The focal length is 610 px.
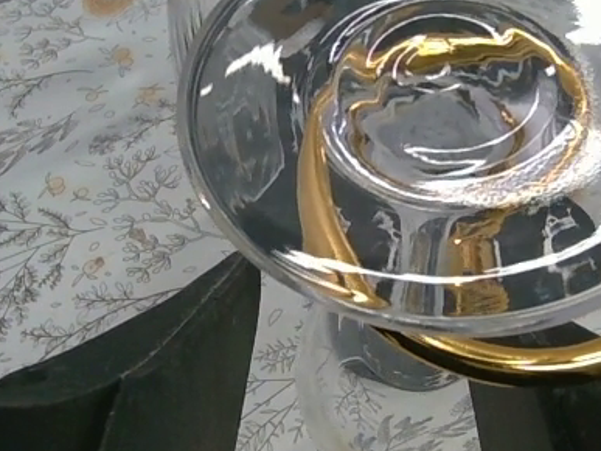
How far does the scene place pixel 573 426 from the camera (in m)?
0.07

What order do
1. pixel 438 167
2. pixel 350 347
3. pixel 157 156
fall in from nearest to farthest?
pixel 438 167, pixel 350 347, pixel 157 156

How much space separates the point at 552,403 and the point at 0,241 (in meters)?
0.38

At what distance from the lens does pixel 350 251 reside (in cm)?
7.9

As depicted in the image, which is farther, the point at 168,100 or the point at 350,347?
the point at 168,100

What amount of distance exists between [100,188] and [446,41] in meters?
0.35

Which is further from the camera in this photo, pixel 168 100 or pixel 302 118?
pixel 168 100

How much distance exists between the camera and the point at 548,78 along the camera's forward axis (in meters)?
0.08

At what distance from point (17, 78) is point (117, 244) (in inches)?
6.65

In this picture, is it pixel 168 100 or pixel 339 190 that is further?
pixel 168 100

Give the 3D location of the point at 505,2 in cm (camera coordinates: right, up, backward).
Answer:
(3.1, 3.4, -8.9)

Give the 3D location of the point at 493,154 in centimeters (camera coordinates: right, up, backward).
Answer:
(2.7, 1.0, -8.2)

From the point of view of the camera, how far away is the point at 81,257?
380mm

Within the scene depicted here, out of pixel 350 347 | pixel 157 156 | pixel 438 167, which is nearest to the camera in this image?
pixel 438 167

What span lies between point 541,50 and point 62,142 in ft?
1.29

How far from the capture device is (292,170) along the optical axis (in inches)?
3.33

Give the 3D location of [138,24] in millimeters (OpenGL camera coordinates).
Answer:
(-124, 156, -477)

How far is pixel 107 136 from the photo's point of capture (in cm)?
42.4

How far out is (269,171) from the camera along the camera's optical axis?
8.5 cm

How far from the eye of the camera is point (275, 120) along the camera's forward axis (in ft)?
0.29

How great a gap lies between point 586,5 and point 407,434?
267 millimetres

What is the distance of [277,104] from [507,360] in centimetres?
4.8

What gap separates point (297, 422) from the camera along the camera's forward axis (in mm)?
321
